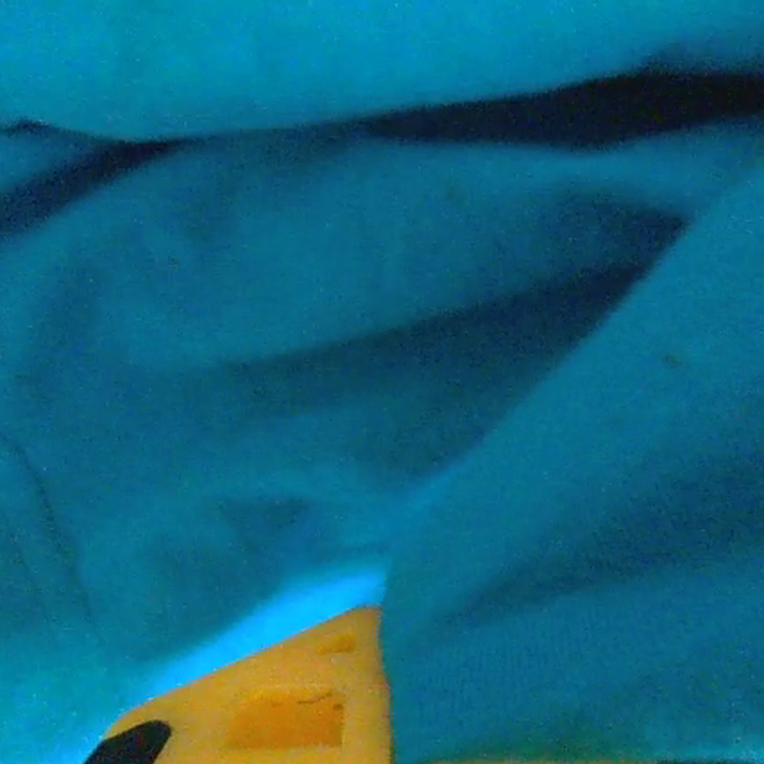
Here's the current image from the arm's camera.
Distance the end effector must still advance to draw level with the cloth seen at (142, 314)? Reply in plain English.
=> The forward offset of the cloth seen at (142, 314) from the gripper's fingertips along the tool axis is 2.4 cm.
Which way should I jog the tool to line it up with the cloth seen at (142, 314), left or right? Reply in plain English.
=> Measured against the claw, the cloth seen at (142, 314) lies left.
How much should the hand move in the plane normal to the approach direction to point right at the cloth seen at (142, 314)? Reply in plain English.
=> The alignment correction needed for the cloth seen at (142, 314) in the gripper's own frame is 3.7 cm left and 3.8 cm up.
